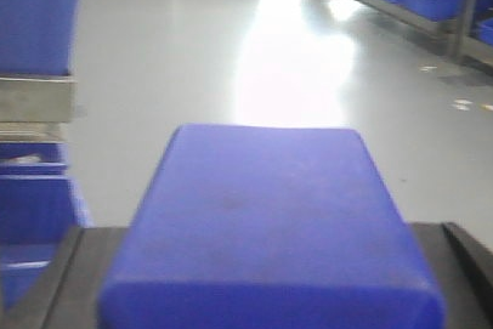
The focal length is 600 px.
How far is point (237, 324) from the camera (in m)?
0.072
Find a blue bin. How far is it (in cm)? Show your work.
Location: (268, 285)
Opposite edges: (109, 268), (428, 268)
Span in pixels = 428 - 109 = 319 px
Physical span ≈ 4.0 cm
Depth = focal length · physical span / span in pixels = 600 · 4.0 / 319 = 7.5 cm
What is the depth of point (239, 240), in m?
0.084
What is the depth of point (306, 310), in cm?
7.3
